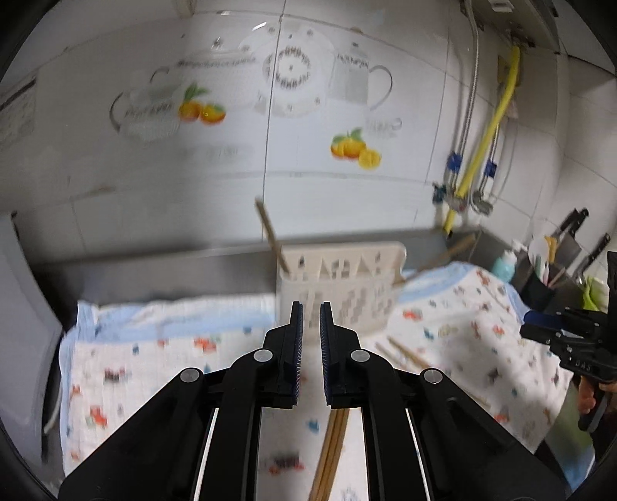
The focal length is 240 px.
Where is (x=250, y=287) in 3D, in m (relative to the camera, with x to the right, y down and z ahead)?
(-0.104, 0.066, 0.396)

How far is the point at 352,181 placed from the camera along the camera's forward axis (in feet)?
1.286

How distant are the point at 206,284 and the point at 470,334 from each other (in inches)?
20.09

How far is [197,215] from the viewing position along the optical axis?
329 millimetres

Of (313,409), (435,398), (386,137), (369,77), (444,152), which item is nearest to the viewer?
(435,398)

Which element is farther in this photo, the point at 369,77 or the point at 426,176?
the point at 426,176

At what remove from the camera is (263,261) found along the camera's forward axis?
37.7 cm

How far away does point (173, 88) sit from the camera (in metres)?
0.218

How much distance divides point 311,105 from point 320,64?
67 millimetres

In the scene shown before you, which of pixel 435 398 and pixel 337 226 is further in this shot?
pixel 337 226

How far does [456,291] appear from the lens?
1.640 ft

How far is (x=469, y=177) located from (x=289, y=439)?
61.6 cm

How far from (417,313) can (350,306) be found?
7.93 inches

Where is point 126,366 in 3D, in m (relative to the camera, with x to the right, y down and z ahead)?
(-0.280, 0.178, 0.246)

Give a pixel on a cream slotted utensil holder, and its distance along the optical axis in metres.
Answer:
(339, 285), 0.286 metres

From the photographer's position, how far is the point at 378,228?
46.9cm

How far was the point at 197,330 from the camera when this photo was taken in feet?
1.106

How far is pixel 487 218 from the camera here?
58.8 cm
